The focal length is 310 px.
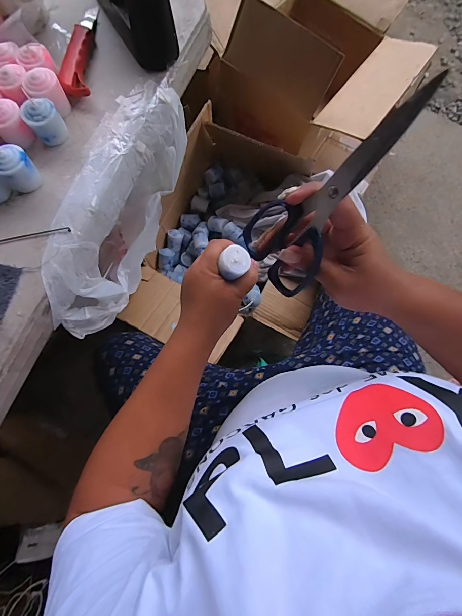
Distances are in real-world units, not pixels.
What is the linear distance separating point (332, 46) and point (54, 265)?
63.4 centimetres

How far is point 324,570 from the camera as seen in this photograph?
0.549 feet

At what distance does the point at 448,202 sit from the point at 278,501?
4.697 feet

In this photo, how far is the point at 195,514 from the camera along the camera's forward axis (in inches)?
7.78

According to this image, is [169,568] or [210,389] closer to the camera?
[169,568]

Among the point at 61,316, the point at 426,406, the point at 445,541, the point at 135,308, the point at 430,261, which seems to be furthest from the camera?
the point at 430,261

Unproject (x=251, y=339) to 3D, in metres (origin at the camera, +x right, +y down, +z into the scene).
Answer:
(0.071, 0.109, 1.095)

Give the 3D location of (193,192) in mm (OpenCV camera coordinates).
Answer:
(-95, -296, 766)

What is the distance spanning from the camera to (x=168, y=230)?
0.753 meters

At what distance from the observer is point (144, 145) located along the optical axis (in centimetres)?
39.2

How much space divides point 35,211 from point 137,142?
14.9 centimetres

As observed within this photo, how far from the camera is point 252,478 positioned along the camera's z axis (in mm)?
206

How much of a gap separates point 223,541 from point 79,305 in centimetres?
33.6

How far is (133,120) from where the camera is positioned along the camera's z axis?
379 mm

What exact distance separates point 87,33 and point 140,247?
292 millimetres

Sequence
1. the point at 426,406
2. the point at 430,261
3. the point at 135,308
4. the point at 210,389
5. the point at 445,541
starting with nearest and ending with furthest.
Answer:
the point at 445,541 → the point at 426,406 → the point at 210,389 → the point at 135,308 → the point at 430,261

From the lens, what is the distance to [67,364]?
0.999 metres

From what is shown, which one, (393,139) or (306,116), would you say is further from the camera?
(306,116)

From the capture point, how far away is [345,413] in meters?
0.245

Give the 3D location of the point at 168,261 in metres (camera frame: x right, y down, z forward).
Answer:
(-0.150, -0.114, 0.740)

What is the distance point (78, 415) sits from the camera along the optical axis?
38.61 inches

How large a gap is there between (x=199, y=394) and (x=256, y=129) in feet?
2.151
